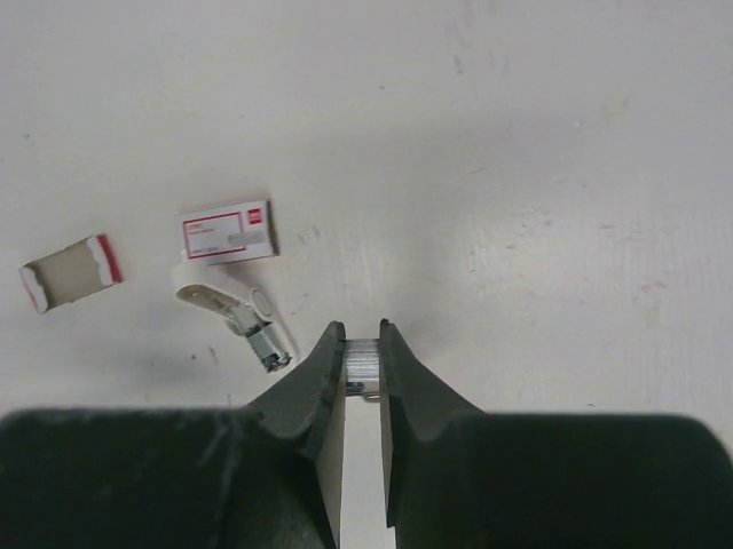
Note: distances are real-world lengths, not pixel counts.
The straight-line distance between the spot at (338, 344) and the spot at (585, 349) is 236mm.
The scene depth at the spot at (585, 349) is 296mm.
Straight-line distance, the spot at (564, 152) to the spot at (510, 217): 52mm.
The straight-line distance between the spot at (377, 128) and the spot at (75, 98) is 224mm.
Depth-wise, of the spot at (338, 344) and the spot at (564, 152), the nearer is the spot at (338, 344).
